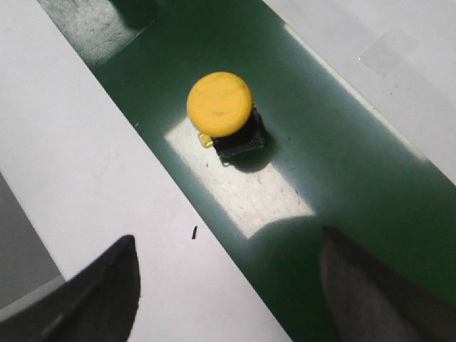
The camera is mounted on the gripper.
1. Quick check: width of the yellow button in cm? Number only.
3.7
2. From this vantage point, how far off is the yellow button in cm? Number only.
19.5
